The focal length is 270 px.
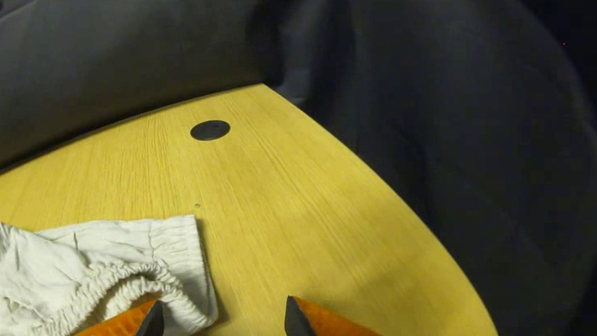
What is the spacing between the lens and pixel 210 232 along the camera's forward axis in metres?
0.196

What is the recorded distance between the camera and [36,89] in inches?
8.90

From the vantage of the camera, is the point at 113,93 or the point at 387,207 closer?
the point at 387,207

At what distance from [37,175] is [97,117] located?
0.152 m

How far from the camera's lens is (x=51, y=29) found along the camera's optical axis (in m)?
0.195

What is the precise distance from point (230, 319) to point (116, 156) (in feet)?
0.929

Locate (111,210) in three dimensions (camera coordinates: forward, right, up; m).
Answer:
(0.208, -0.185, -0.046)

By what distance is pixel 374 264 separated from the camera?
0.592 feet

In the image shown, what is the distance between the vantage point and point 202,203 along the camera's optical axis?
0.729 feet

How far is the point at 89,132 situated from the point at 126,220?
0.297 meters

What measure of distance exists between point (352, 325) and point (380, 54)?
18.83 inches

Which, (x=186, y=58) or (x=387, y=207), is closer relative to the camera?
(x=387, y=207)

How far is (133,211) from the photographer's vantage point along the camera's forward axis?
20.9cm

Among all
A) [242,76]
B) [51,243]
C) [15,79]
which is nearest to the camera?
[51,243]

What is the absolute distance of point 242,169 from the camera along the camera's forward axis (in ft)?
0.869

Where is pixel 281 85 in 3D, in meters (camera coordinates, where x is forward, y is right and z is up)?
(0.487, -0.025, 0.183)

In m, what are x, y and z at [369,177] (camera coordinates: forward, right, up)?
(0.263, 0.074, -0.010)

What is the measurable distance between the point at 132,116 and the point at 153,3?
231 millimetres

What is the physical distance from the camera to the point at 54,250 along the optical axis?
0.132 m

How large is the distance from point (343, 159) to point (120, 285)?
24.6 cm

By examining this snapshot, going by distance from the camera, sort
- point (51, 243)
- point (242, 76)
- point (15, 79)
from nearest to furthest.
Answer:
1. point (51, 243)
2. point (15, 79)
3. point (242, 76)

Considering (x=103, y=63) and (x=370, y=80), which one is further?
(x=370, y=80)

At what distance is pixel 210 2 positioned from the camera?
0.315 m
